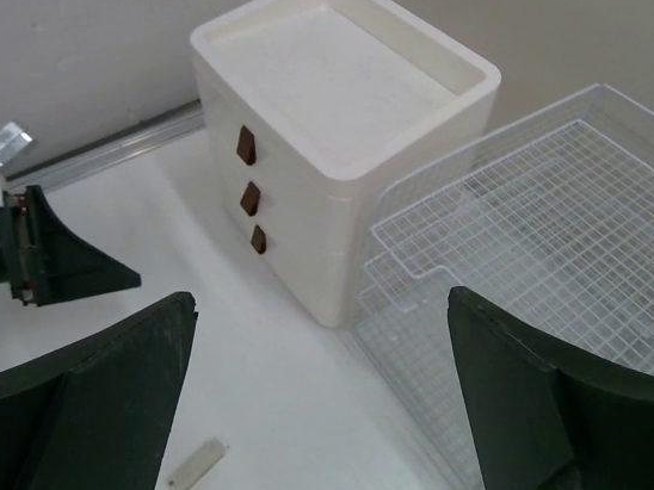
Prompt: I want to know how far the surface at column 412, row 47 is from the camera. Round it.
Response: About 47 centimeters.

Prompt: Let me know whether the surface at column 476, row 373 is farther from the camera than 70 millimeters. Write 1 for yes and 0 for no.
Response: 1

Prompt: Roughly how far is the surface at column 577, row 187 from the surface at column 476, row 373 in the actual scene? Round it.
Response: About 52 centimeters.

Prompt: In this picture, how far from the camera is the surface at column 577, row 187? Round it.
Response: About 56 centimeters.

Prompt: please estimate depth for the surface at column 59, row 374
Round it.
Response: About 8 centimeters.

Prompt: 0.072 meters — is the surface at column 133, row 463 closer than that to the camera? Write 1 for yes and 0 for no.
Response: 0

